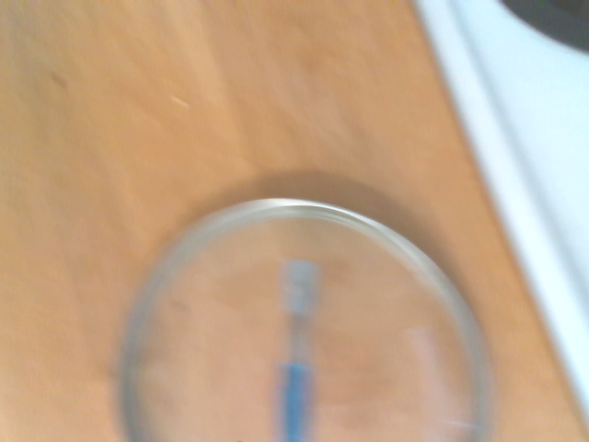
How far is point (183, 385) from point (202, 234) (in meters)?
0.069

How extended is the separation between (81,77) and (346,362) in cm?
18.9

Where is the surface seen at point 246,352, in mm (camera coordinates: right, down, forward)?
(-23, 63, 256)

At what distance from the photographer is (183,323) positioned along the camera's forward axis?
0.850ft

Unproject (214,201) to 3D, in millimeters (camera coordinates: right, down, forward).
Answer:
(-39, -7, 268)

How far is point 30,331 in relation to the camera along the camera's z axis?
0.263 m

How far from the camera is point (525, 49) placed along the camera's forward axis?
275 mm

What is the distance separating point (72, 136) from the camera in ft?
0.904

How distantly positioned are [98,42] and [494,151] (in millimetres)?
201

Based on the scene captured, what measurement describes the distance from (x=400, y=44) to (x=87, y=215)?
0.173 meters

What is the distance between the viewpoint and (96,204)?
0.886 feet

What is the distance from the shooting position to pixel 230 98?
10.83 inches

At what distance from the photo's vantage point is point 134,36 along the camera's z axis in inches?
11.11

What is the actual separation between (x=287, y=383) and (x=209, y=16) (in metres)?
0.183

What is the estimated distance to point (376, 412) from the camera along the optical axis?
0.819 feet

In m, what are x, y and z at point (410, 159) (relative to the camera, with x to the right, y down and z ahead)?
(0.054, -0.027, 0.264)

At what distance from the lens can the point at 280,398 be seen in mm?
252

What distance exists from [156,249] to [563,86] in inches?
8.28
